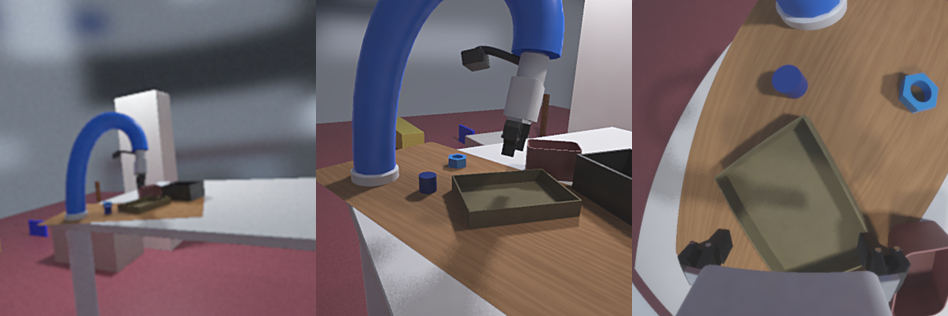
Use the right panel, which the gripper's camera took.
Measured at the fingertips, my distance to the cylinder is 0.153m.
